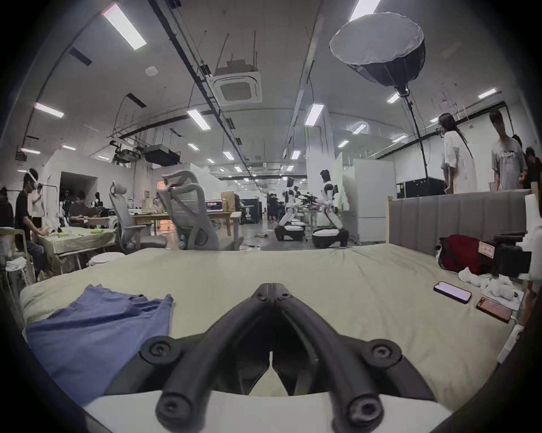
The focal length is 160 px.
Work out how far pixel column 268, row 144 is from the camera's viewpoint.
About 736.9 cm.
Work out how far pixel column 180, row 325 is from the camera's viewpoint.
About 29.7 cm.
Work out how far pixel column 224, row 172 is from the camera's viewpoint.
About 755.9 cm.
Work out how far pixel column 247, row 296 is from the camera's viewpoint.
About 47.9 cm.
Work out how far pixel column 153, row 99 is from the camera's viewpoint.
About 320.4 cm.
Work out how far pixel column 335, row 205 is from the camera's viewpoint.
About 346.7 cm.
